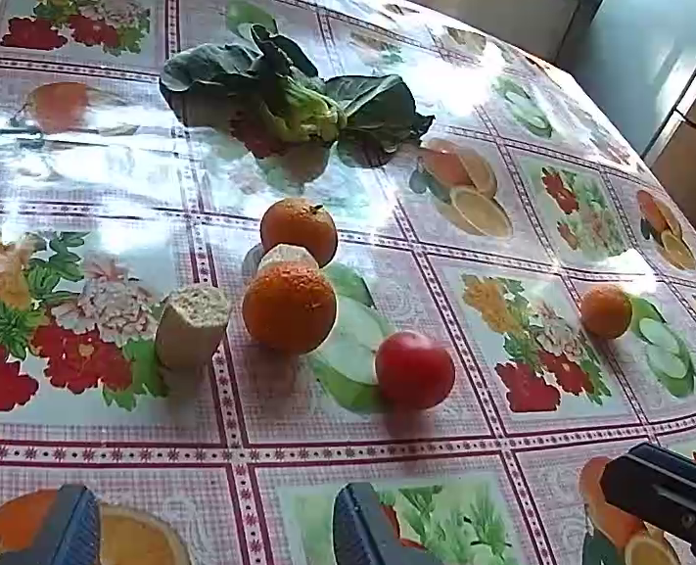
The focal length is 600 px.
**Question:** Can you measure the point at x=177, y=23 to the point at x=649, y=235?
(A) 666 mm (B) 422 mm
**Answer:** B

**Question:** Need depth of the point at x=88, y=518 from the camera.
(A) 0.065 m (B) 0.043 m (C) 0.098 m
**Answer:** C

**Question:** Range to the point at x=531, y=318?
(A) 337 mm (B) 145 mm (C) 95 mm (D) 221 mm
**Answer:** A

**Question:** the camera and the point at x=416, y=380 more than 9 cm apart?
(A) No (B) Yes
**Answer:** B

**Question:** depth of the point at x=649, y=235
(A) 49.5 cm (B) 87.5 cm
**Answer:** A

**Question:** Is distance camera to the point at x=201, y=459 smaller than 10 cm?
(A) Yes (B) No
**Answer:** B

